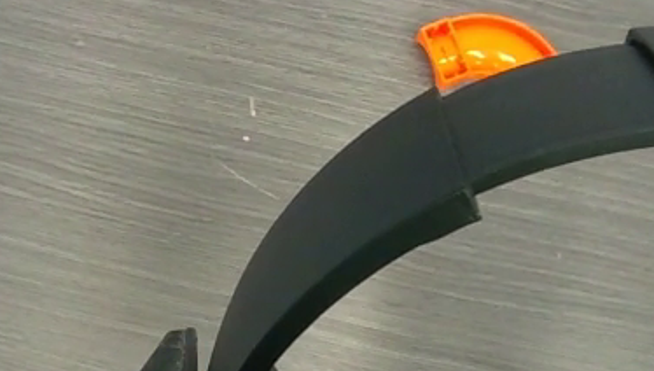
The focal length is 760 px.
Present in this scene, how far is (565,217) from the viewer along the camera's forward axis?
42.3 centimetres

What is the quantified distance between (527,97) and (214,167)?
317 millimetres

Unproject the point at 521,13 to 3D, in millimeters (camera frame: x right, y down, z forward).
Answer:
(103, -92, 438)

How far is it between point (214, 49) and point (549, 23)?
0.182 m

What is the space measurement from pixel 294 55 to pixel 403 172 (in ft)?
1.085

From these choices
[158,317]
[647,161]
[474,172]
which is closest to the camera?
[474,172]

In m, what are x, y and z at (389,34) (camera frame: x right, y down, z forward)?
(0.032, -0.081, 0.428)

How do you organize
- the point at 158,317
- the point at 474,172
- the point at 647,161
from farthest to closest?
the point at 647,161, the point at 158,317, the point at 474,172

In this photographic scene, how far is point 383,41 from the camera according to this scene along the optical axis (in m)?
0.428

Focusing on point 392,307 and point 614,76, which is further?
point 392,307

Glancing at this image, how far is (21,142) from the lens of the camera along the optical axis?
397 mm

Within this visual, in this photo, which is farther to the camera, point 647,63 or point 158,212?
point 158,212

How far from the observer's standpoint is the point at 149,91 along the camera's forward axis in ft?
1.343

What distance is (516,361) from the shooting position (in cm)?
40.9

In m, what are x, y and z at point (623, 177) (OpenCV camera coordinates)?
(0.156, -0.003, 0.430)

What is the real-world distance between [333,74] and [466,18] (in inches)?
2.91

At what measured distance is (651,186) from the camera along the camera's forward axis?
1.414 feet

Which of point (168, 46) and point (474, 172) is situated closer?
point (474, 172)

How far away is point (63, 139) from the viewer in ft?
1.313

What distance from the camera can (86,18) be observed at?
41.2 cm

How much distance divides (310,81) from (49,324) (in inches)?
7.57

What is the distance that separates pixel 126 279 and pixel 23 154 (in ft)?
0.290

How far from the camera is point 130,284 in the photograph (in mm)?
392
